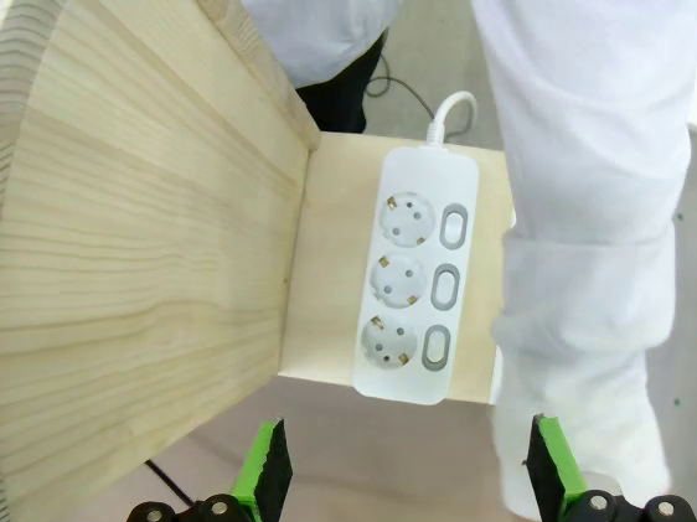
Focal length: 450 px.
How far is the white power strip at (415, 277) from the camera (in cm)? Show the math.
Physical size ≈ 18.0 cm
Edge pixels: (398, 399), (434, 145)
Apparent size = sqrt((434 - 398)^2 + (399 - 145)^2) = 257 px
Depth = focal length * physical size / apparent size = 450 * 18.0 / 257 = 31.5 cm
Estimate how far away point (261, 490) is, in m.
0.104
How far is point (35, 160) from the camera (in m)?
0.082
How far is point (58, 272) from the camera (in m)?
0.101
